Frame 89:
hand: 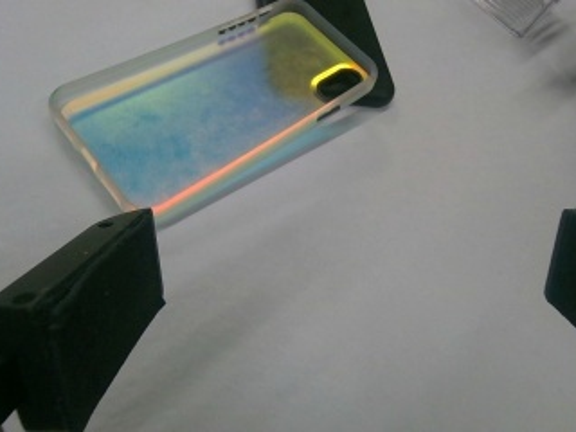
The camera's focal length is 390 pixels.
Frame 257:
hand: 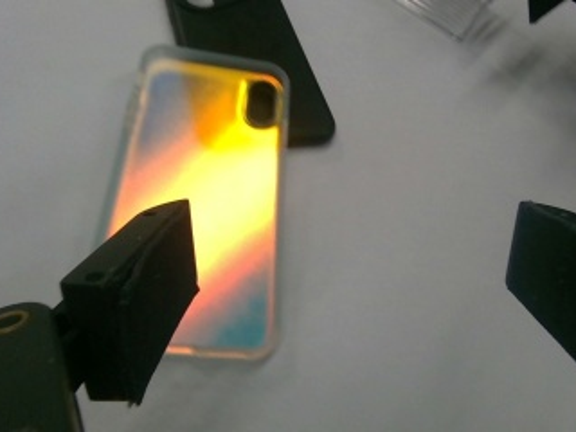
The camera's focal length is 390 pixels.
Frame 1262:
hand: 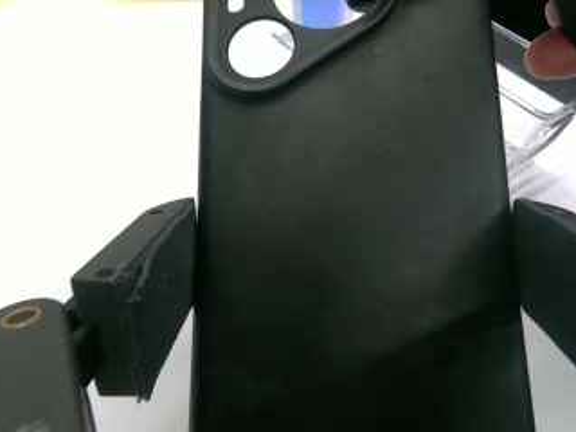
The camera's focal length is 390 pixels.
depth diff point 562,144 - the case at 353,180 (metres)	0.24
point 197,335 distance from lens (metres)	0.09
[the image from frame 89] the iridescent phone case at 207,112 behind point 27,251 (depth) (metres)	0.05
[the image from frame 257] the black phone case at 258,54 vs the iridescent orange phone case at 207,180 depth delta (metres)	0.04
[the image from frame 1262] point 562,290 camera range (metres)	0.08
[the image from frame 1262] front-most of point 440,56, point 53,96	point 440,56
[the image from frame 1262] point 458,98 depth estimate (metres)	0.10
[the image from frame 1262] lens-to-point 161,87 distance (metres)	0.29
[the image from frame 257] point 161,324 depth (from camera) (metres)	0.08
